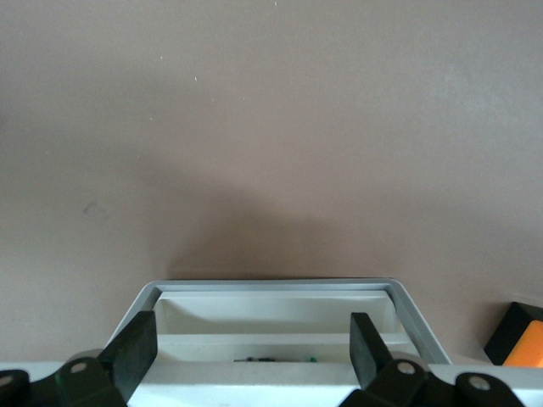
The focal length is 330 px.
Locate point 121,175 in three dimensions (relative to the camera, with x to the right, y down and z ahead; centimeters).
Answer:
(-15.9, -3.3, 34.2)

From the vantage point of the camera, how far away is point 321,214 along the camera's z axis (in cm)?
34.6

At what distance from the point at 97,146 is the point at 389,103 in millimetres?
290

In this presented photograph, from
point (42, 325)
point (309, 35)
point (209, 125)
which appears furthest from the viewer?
point (42, 325)

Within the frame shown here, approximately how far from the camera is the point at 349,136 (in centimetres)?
31.7

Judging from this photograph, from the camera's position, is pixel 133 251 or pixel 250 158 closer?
pixel 250 158

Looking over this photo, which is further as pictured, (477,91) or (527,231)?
(527,231)

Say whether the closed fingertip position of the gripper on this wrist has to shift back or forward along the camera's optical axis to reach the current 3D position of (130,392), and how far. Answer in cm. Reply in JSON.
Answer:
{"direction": "back", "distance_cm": 4.8}

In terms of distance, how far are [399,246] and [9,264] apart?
0.452 metres

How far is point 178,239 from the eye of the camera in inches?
14.36

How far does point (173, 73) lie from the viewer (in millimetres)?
304

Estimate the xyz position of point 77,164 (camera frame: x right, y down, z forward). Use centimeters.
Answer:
(-20.5, -4.5, 34.0)

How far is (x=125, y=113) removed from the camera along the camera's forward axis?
31.9cm

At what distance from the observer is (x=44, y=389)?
10.0 cm

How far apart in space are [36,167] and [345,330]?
37.8 centimetres

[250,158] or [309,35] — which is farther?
[250,158]

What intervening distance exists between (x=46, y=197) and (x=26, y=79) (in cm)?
12.0

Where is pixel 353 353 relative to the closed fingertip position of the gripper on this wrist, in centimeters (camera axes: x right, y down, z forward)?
(4.6, 0.3, -1.8)

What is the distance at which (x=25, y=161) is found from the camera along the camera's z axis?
0.342m

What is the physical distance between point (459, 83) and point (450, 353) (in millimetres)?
314

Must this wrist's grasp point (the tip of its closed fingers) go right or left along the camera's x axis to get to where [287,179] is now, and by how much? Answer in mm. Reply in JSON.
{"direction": "right", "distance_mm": 24}

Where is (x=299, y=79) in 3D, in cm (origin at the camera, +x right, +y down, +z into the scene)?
(2.4, -11.7, 30.1)

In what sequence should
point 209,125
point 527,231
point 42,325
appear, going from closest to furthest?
point 209,125 → point 527,231 → point 42,325

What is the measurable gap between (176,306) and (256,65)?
26.3 centimetres

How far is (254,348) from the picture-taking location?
296 millimetres

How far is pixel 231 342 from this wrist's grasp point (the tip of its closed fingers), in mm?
147

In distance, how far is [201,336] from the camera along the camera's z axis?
302mm
